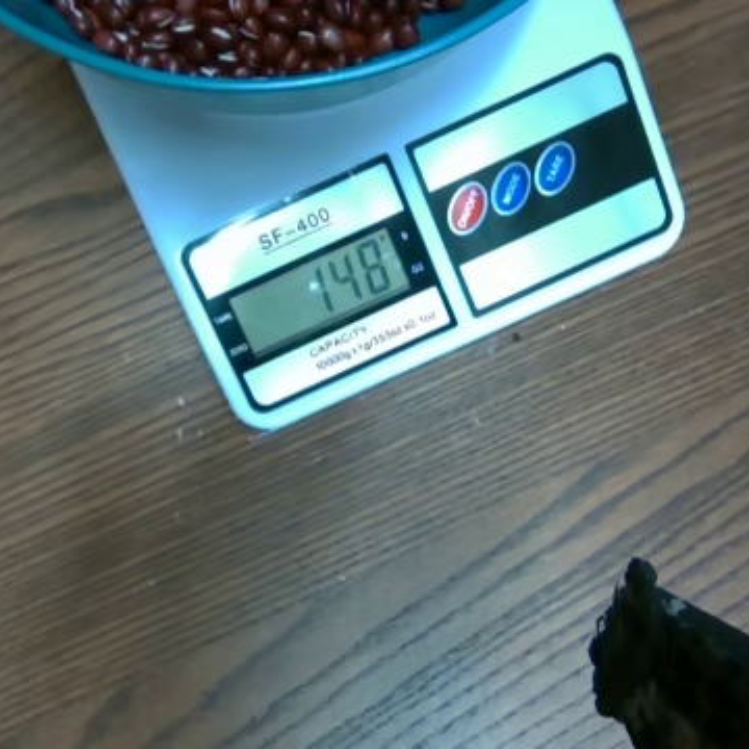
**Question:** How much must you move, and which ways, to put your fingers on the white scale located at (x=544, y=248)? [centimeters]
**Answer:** The end effector reaches the white scale located at (x=544, y=248) with its fingertips after moving 7.6 cm right, 1.6 cm up and 13.2 cm forward.

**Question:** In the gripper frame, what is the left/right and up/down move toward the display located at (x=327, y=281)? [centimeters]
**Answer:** Centering the claw on the display located at (x=327, y=281) means moving it 0.9 cm right and 0.8 cm up.

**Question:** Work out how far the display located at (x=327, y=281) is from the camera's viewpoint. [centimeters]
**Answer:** The display located at (x=327, y=281) is at a depth of 20.5 cm.

